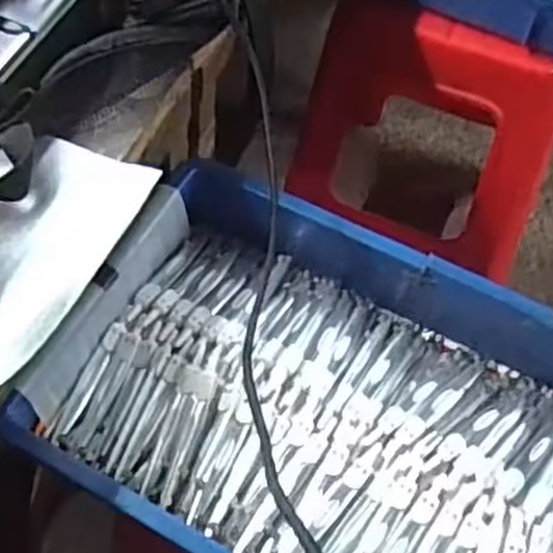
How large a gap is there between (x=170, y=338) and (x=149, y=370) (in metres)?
0.032

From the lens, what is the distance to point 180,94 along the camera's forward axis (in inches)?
24.22

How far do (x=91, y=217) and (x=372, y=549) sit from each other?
0.304m

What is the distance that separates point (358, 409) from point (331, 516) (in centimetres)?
8.6

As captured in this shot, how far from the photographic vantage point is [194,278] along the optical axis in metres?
0.663

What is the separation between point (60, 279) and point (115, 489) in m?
0.143

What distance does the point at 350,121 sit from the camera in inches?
54.21

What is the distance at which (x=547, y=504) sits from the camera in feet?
1.910

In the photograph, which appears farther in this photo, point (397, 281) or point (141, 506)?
point (397, 281)

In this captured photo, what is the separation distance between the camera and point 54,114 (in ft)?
1.921

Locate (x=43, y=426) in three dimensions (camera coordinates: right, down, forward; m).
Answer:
(-0.176, 0.113, 0.577)

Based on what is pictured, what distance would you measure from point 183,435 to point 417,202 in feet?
3.141

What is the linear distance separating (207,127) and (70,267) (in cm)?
25.7

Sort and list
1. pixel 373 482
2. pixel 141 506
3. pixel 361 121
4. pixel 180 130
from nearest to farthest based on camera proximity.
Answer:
pixel 141 506
pixel 373 482
pixel 180 130
pixel 361 121

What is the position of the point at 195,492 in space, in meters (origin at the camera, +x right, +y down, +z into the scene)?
(-0.059, 0.158, 0.569)

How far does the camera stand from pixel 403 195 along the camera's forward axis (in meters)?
1.451

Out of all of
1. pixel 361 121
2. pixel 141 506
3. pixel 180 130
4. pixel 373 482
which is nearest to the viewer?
pixel 141 506

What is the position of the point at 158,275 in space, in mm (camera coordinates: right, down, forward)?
(-100, 0, 663)

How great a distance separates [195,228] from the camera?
695 mm

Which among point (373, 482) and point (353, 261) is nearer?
point (373, 482)

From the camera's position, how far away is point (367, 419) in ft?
2.003

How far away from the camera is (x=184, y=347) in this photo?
62.0cm
